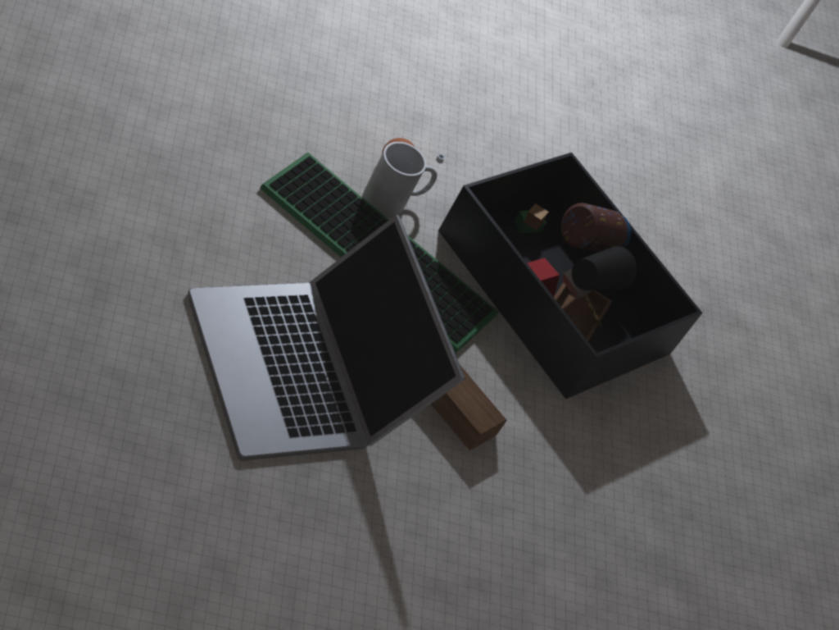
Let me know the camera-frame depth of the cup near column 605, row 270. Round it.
2.8 m
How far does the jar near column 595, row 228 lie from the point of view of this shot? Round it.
2.8 m
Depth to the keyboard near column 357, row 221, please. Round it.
2.8 m
